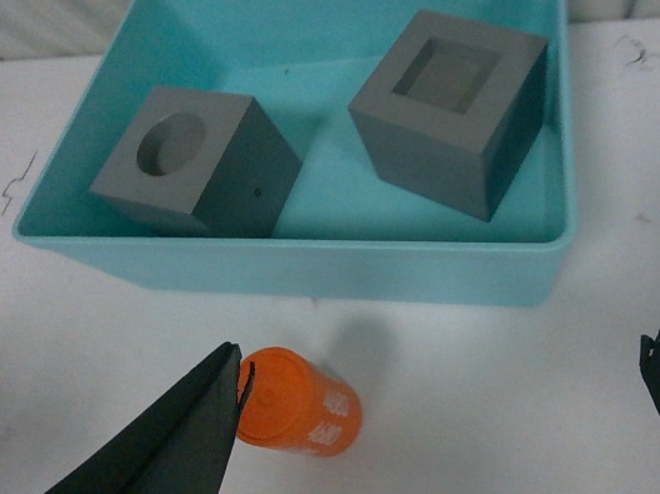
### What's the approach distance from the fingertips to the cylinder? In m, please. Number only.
0.082

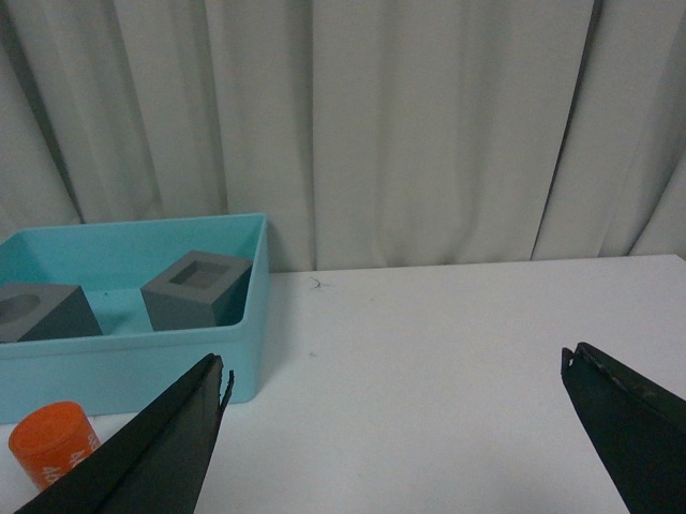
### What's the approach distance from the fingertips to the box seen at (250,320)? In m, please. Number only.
0.233

